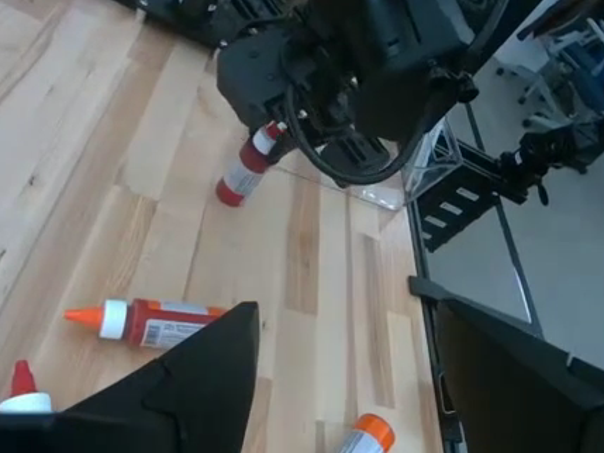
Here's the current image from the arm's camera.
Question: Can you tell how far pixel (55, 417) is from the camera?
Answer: 4 cm

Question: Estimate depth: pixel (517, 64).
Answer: 440 cm

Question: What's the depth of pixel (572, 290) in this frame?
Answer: 261 cm

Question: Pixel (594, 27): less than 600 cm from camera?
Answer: Yes

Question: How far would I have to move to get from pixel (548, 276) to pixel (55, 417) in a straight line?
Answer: 293 cm

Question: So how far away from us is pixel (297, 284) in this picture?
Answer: 47 cm

